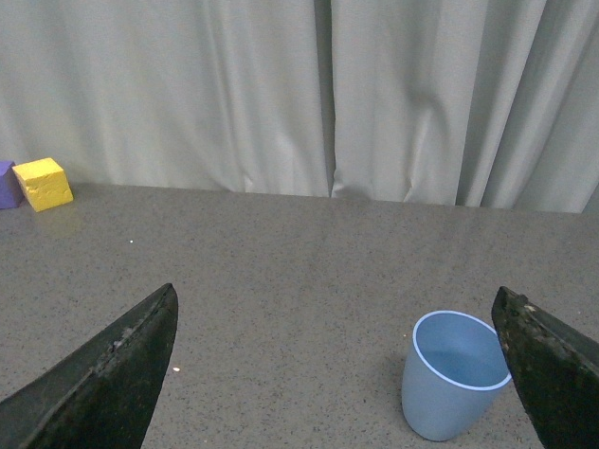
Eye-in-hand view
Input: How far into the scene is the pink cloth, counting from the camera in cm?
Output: I can't find the pink cloth in this picture.
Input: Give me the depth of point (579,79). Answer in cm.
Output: About 60.0 centimetres.
